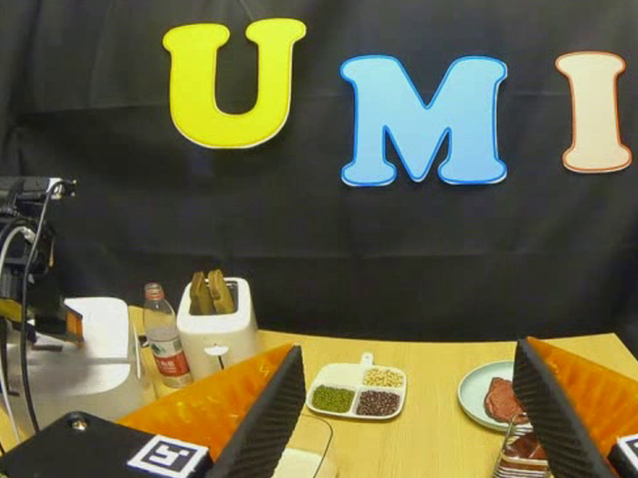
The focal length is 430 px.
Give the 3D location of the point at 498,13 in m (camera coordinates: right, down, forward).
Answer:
(0.365, -0.536, 0.703)

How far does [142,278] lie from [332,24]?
0.817 m

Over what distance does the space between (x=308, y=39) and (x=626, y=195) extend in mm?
804

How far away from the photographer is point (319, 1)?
76.0 cm

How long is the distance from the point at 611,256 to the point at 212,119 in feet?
3.083

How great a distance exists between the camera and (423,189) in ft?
2.743

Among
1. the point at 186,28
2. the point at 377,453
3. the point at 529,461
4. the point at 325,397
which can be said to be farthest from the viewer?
the point at 186,28

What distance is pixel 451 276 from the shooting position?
2.852 feet

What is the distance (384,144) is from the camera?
32.42 inches

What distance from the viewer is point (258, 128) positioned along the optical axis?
84.5 cm

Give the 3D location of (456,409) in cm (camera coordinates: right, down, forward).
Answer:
(20.0, 31.6, 59.5)

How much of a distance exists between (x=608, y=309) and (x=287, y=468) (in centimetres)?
78.3

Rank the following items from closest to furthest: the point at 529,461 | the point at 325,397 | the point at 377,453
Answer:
1. the point at 529,461
2. the point at 377,453
3. the point at 325,397

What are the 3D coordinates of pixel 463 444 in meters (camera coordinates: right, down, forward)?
(0.184, 0.346, 0.515)

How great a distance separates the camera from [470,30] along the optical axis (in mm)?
726

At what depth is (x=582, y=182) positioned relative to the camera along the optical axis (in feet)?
2.474

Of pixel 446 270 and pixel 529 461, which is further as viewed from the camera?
pixel 446 270

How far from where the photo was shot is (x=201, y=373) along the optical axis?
2.145 ft

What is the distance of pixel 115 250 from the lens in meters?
1.002

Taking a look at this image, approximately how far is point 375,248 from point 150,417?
2.633 ft

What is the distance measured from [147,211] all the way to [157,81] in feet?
1.124

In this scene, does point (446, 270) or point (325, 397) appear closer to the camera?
point (325, 397)

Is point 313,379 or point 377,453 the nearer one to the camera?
point 377,453
